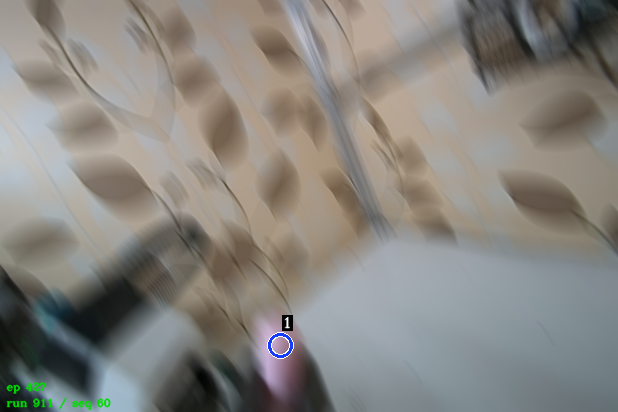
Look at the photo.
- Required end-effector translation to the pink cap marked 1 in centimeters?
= right by 0.1, up by 2.1 and back by 0.8
